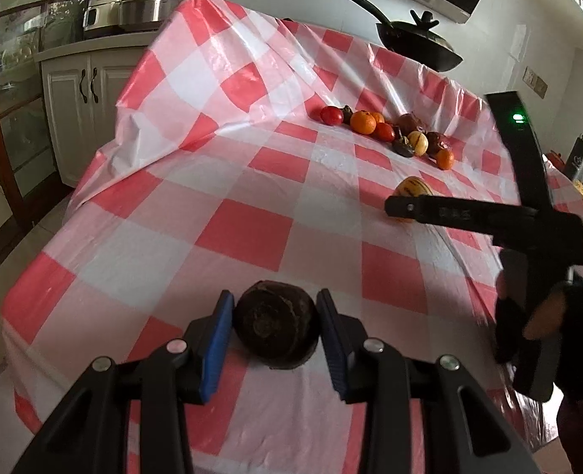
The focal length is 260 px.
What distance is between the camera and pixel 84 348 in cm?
9.0

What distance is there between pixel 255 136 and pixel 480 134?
518 millimetres

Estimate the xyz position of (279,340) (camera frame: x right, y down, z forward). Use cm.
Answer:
(-0.5, 4.4, 10.5)

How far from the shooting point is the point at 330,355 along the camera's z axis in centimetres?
9.1

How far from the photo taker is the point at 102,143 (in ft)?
2.337

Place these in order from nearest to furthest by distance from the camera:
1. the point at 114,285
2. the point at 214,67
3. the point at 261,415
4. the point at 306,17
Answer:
1. the point at 261,415
2. the point at 114,285
3. the point at 214,67
4. the point at 306,17

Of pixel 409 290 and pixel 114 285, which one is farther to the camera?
pixel 409 290

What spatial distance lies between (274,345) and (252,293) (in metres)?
0.026

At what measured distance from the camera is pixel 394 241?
0.705 feet

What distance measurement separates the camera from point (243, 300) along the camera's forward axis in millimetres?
115

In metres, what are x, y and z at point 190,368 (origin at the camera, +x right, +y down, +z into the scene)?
(-0.031, 0.041, 0.069)

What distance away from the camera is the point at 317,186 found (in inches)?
9.69

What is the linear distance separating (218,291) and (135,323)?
0.166ft

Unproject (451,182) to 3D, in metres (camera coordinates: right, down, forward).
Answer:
(0.282, -0.093, 0.387)

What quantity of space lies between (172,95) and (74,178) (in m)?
1.113

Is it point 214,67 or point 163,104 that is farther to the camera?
point 214,67

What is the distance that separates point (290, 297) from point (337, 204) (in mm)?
140

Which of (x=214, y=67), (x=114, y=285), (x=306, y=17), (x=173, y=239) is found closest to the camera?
(x=114, y=285)

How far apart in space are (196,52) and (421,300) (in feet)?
1.021

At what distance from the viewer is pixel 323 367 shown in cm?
12.3

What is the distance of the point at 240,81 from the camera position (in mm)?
275

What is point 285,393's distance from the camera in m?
0.109

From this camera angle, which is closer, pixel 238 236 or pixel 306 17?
pixel 238 236
